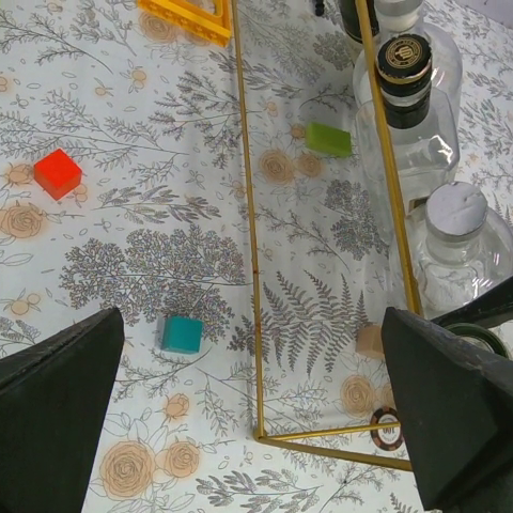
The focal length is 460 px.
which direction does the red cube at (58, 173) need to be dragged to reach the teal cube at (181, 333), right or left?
right
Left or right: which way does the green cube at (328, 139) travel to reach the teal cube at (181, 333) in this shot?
left
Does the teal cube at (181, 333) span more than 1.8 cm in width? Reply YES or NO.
YES
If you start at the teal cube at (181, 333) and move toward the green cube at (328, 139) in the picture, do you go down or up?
up
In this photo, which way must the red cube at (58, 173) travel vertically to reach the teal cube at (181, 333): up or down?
down
